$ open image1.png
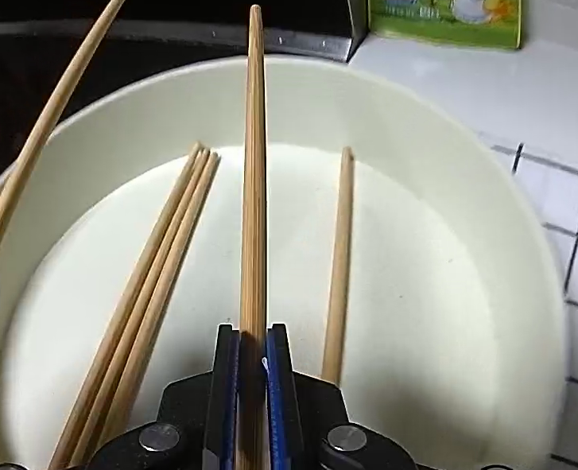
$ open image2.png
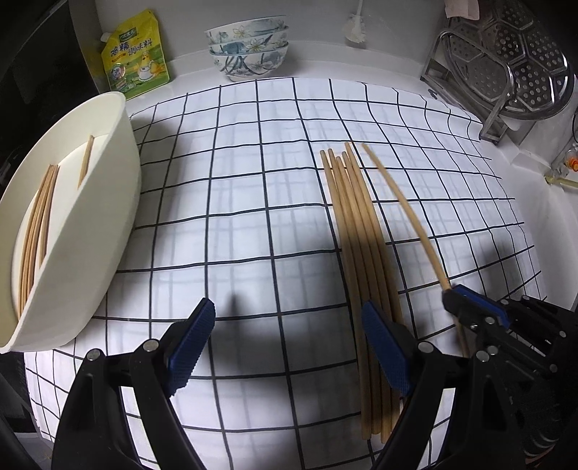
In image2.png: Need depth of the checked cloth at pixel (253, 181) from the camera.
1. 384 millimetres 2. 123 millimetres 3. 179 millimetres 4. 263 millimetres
3
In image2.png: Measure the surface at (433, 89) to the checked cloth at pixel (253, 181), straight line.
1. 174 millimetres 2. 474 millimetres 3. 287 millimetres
2
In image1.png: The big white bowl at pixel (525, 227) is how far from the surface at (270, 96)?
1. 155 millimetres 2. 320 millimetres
1
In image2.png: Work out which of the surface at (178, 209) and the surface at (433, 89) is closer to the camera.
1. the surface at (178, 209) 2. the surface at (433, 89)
1
